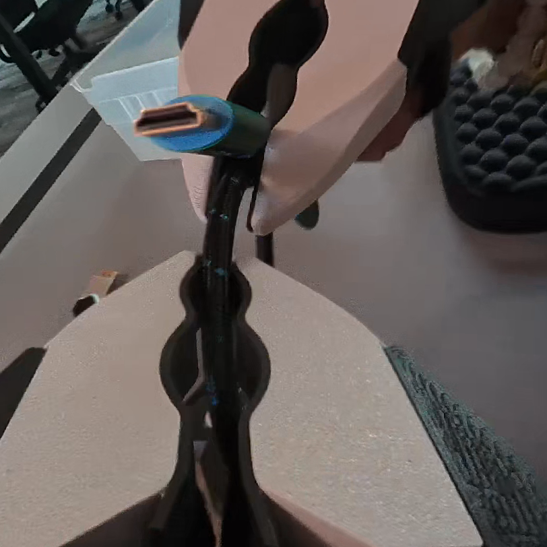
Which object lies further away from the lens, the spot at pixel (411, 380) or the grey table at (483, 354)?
grey table at (483, 354)

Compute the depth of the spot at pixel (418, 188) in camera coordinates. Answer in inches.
14.7

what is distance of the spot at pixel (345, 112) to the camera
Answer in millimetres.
143

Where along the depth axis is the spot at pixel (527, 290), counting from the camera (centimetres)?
28.8

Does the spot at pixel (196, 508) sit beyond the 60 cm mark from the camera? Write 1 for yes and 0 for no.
0

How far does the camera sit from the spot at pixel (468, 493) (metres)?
0.071

